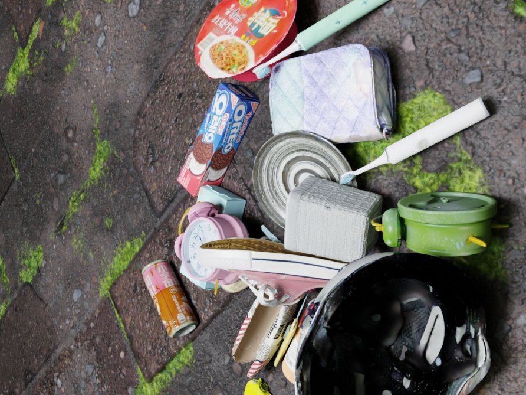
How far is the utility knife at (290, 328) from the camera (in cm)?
81.0
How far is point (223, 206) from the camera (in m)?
0.94
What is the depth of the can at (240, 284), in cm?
90.5
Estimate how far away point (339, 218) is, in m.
0.71
